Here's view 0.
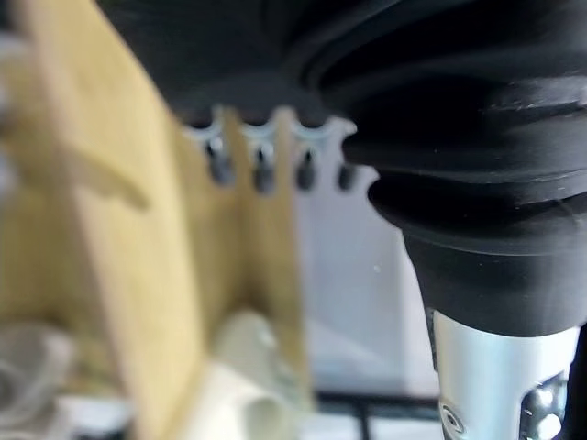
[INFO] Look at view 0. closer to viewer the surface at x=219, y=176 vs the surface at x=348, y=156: surface at x=348, y=156
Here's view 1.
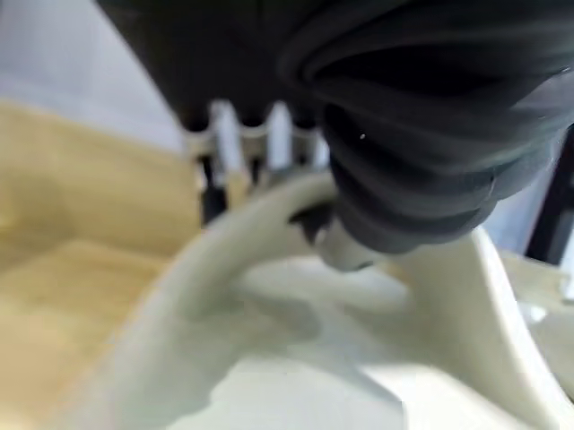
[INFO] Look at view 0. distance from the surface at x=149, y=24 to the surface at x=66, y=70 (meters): 0.174
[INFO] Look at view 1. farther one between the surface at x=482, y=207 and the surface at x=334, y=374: surface at x=334, y=374
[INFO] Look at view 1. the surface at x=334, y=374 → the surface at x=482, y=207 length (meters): 0.116
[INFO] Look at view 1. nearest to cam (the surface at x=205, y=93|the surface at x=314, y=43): surface at x=314, y=43
